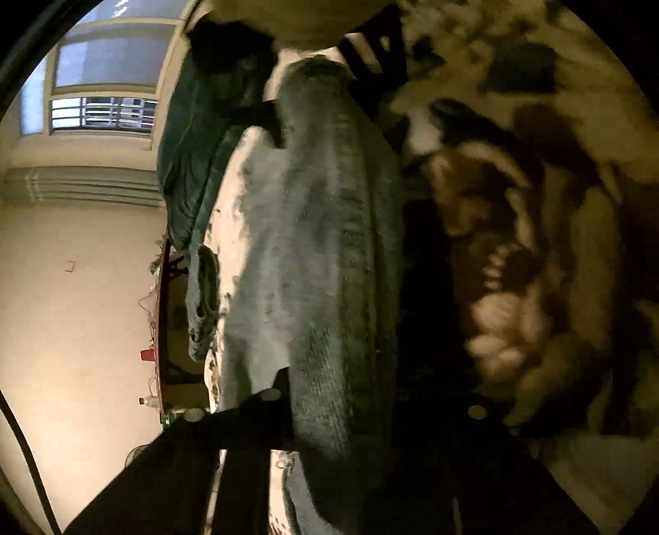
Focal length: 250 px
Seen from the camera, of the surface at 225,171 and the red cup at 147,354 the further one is the red cup at 147,354.
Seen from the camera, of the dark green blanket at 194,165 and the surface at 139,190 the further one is the surface at 139,190.
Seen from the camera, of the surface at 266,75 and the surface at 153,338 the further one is the surface at 153,338.
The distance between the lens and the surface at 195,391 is one hundred thirty-one centimetres.
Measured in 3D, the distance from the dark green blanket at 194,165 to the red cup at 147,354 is one hundred twenty-seven centimetres.
